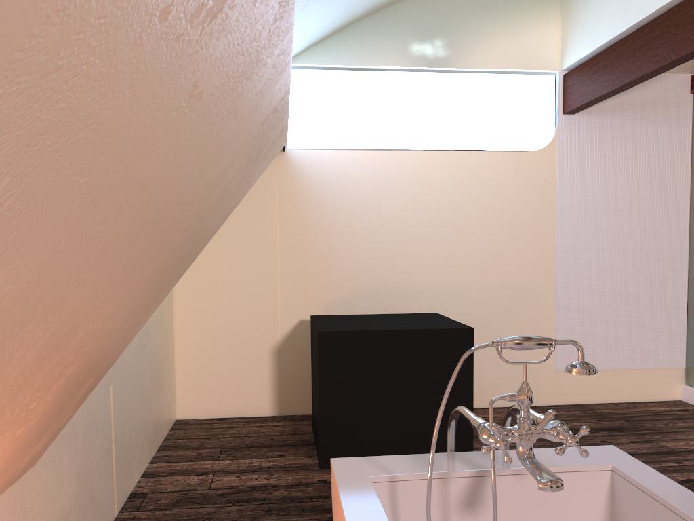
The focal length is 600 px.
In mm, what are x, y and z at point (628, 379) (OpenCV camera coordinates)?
(2190, 738, 4670)

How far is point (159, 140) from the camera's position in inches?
27.9

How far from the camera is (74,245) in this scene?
2.28ft

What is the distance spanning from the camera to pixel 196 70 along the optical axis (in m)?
0.66

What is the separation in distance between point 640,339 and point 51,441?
4248 mm

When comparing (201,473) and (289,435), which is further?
(289,435)

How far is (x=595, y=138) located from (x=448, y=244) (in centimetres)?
138

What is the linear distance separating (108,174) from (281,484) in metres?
2.76

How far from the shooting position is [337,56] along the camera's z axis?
4.31 metres

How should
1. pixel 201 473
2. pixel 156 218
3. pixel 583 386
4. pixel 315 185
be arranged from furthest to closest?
pixel 583 386
pixel 315 185
pixel 201 473
pixel 156 218

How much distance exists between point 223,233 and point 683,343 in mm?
3620

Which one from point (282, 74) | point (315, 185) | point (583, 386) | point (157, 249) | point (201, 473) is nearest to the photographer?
point (282, 74)

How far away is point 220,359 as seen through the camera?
14.2 ft

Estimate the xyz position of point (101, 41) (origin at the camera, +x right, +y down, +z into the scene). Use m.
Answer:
(-0.18, -0.18, 0.43)

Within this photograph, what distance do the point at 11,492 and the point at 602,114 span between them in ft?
14.6

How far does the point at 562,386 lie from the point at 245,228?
268 cm

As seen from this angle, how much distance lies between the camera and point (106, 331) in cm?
131

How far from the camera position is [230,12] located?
24.9 inches

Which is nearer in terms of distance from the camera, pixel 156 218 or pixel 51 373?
pixel 156 218

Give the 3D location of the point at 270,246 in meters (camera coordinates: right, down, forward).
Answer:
(-0.55, -0.27, 4.29)

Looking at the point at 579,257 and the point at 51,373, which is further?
the point at 579,257

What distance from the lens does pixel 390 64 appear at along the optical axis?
4.35 meters

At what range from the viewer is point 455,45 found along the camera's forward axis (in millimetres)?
4404
